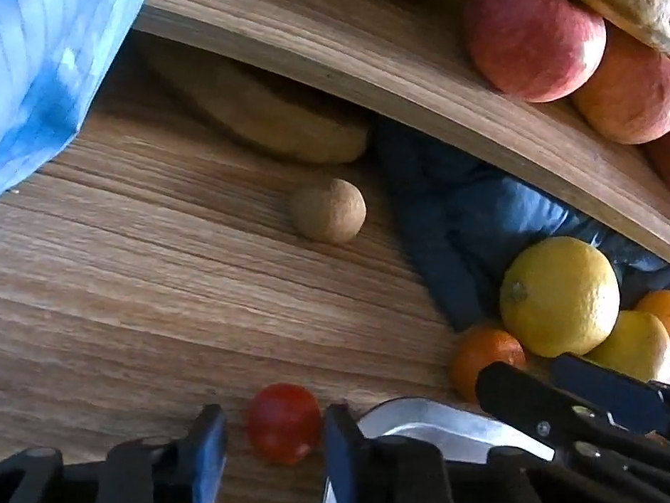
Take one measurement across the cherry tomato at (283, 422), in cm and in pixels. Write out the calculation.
Real size ≈ 2.7 cm
Edge pixels: (283, 383), (283, 465)
Size in the image = 465 − 383 = 82 px
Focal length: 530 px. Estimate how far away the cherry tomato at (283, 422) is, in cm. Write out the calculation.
Distance from the camera = focal length × real size ÷ size in the image = 530 × 2.7 ÷ 82 = 17.5 cm
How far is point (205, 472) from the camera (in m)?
0.11
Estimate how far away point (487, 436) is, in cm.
18.8
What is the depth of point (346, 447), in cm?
11.0
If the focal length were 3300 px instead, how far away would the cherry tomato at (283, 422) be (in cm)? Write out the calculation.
Distance from the camera = focal length × real size ÷ size in the image = 3300 × 2.7 ÷ 82 = 108.7 cm
